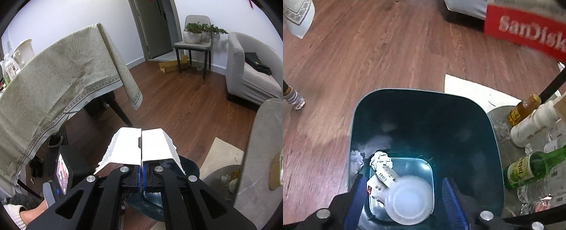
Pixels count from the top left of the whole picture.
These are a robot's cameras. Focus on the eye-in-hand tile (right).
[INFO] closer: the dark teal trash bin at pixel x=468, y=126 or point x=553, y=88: The dark teal trash bin at pixel x=468, y=126.
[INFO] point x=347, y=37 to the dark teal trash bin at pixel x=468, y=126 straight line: 697 mm.
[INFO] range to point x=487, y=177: 289 mm.
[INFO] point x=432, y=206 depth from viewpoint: 437 mm.
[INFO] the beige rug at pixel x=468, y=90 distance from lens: 724 mm.
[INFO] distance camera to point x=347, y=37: 739 mm.
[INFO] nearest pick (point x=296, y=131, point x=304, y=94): Point x=296, y=131.
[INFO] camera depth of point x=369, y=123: 320 mm.
